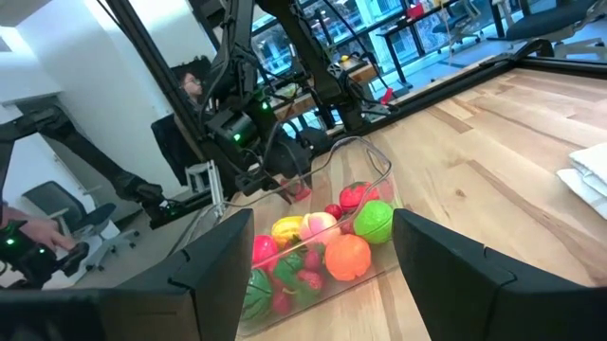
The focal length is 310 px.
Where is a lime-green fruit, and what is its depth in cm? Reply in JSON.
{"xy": [374, 219], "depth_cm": 30.3}
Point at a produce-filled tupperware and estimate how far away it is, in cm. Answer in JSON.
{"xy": [321, 251], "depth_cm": 30.7}
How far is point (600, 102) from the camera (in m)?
0.42
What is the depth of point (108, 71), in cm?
365.4
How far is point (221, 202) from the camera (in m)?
0.75
